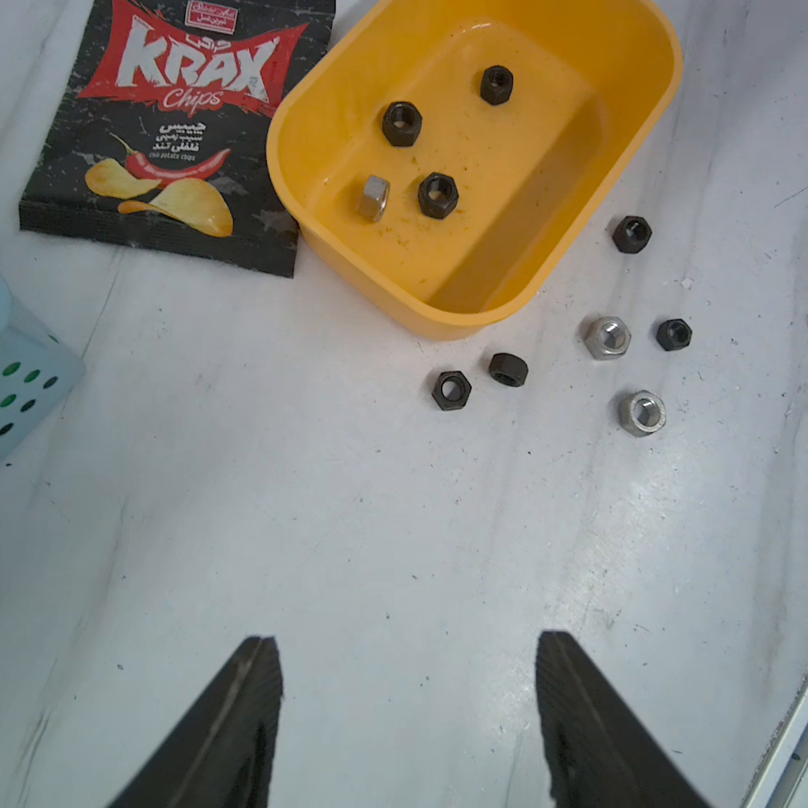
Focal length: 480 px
Operator: how far is the yellow box at (527, 8) in front of gripper along the direction its pointing
A rough figure will do. Tell me briefly.
Robot: Roughly 338 mm ahead of the tips.
Operator: How far ahead of your fingertips is the silver nut at (642, 407), counting only the way the gripper faces? A rough figure will do. Tell me briefly.
Robot: 202 mm or so.
Operator: How far do the arm's fingertips sit from the black nut at (402, 119)? A rough figure will do. Tell me briefly.
Robot: Looks like 311 mm.
Operator: Where is the yellow box at (527, 8) left-right relative to the gripper fingers, and how far? A rough figure will do. Tell me briefly.
Robot: Estimate: 94 mm to the right.
